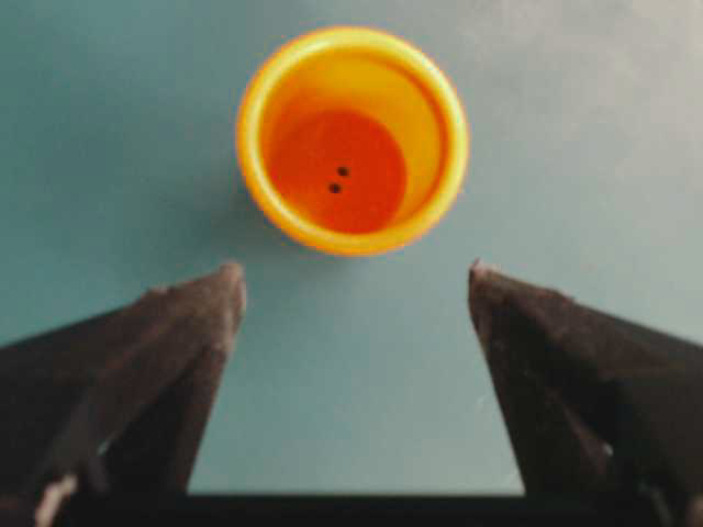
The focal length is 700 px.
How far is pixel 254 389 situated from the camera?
24.3cm

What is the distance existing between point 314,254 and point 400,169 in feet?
0.139

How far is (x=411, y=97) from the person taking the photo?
0.204m

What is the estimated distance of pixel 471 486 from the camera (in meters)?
0.247

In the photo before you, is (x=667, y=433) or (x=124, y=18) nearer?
(x=667, y=433)

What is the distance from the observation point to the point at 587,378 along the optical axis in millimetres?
92

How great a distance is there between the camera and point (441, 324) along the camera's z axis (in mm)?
250

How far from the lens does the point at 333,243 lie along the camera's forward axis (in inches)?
7.33

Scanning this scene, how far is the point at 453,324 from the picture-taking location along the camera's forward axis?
0.250m

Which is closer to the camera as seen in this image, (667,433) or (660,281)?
(667,433)

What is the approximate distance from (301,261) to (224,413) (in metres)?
0.059

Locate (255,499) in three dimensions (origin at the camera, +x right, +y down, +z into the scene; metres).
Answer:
(-0.009, 0.026, 0.075)

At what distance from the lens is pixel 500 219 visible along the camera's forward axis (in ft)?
0.836

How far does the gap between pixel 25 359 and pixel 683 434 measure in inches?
3.09

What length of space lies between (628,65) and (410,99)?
109 millimetres

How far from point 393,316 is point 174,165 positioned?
0.094m

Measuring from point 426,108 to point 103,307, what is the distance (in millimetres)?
129

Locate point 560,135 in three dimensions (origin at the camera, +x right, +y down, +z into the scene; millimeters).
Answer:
(83, -46, 259)

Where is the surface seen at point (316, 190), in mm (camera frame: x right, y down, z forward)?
(-8, -24, 244)

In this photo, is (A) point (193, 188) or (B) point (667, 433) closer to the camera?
(B) point (667, 433)

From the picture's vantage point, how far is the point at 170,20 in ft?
0.820
